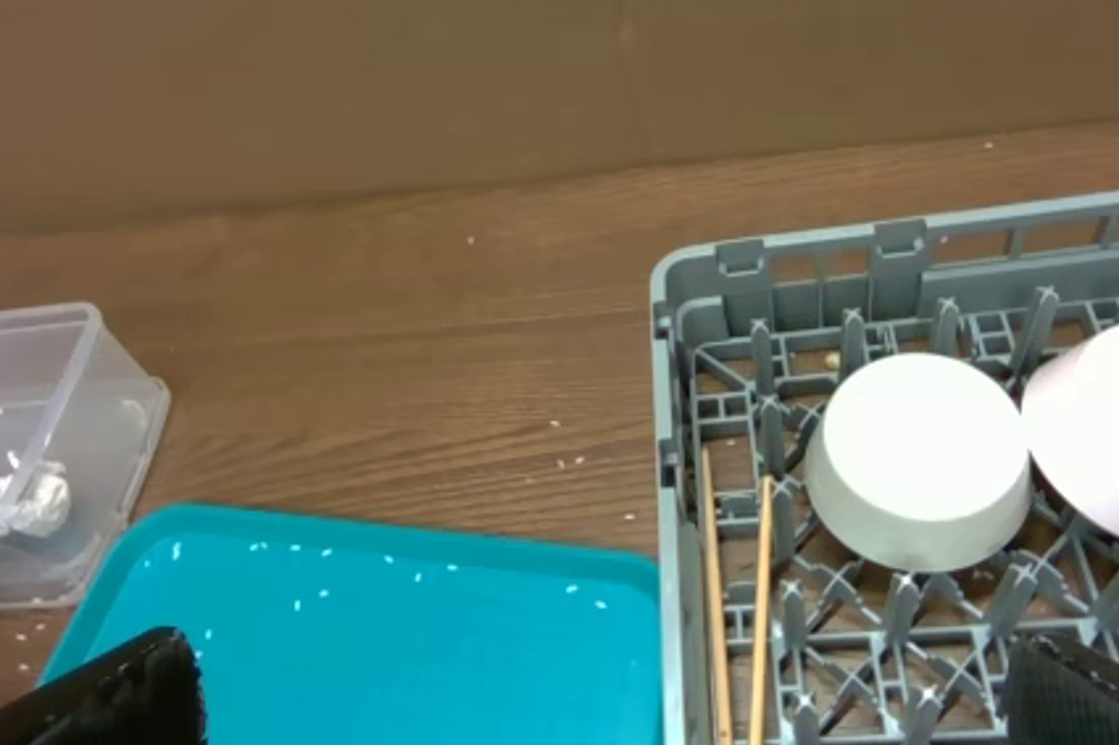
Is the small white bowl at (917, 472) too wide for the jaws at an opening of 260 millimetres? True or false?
False
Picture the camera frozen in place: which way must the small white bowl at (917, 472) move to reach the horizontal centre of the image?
left
